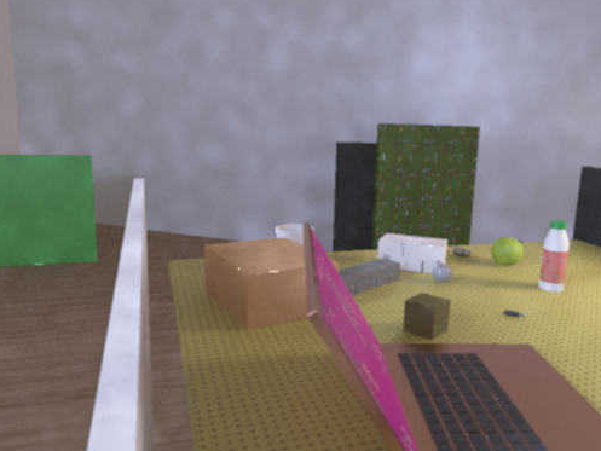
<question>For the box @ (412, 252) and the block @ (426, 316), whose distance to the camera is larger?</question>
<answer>The box.</answer>
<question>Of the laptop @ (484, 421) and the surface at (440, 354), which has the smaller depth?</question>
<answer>The laptop @ (484, 421).</answer>
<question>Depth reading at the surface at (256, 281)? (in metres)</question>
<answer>0.827 meters.</answer>
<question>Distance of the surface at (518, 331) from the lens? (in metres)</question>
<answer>0.840 meters.</answer>
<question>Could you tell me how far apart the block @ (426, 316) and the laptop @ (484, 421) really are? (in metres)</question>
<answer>0.249 meters.</answer>
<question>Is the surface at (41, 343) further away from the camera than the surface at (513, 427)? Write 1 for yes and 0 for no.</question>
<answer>1</answer>
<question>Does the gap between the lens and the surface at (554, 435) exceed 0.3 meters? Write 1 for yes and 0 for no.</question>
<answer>1</answer>
